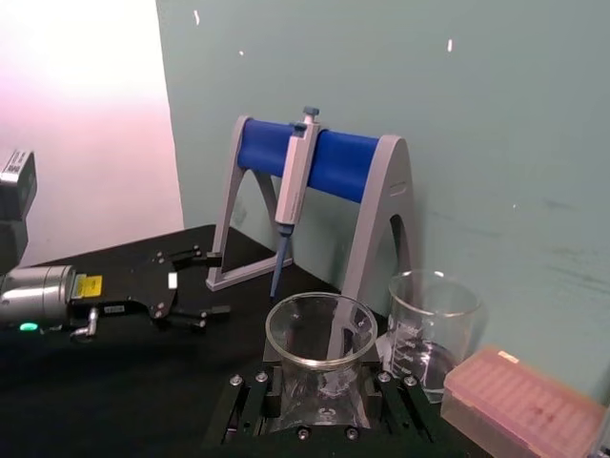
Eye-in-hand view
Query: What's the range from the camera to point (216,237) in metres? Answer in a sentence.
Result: The depth is 0.604 meters.
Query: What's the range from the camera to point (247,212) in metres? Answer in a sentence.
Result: The depth is 0.816 meters.
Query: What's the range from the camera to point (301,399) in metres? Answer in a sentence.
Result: The depth is 0.149 meters.
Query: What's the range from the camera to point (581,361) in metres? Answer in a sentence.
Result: The depth is 0.357 meters.
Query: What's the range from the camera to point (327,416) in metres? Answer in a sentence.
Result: The depth is 0.148 meters.
